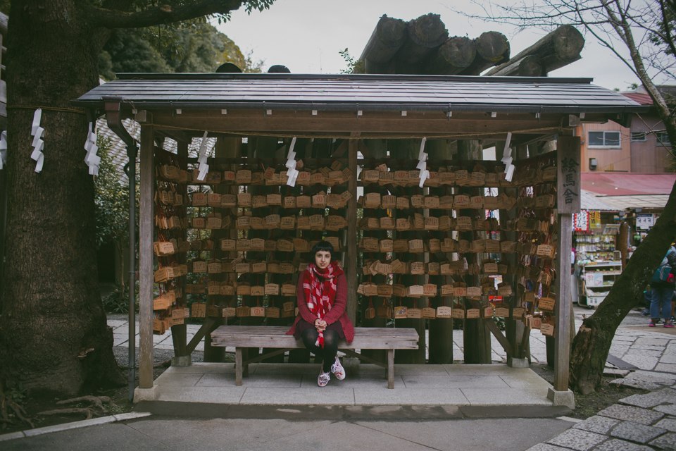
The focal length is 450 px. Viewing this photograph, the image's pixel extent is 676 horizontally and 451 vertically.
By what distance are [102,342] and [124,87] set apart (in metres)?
2.61

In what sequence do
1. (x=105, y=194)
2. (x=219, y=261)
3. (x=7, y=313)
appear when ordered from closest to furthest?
(x=7, y=313), (x=219, y=261), (x=105, y=194)

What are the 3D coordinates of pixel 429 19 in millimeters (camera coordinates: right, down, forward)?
(1053, -2378, 5184)

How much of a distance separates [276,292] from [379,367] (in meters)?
1.53

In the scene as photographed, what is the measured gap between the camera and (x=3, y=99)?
291 inches

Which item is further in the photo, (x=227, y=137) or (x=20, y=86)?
(x=227, y=137)

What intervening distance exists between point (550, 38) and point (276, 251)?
162 inches

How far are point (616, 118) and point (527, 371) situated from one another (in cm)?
295

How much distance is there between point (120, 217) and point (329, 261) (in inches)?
256

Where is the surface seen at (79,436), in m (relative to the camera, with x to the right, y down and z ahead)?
(-2.09, 1.71, 3.64)

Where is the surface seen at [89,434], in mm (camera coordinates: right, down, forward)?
(-2035, 1712, 3682)

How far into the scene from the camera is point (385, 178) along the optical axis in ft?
16.7

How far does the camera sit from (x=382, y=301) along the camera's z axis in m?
5.48

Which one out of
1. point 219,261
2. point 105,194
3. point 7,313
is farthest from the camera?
point 105,194

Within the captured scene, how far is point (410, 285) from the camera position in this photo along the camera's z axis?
564 cm

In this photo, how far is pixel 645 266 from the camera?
497cm

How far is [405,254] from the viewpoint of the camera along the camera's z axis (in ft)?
19.6

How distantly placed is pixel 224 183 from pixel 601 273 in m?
10.7

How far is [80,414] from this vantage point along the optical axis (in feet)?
13.3

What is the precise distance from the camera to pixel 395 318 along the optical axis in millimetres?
5223

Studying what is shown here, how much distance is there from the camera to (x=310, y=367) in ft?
17.5

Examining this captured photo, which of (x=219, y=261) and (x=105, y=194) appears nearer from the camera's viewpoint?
(x=219, y=261)
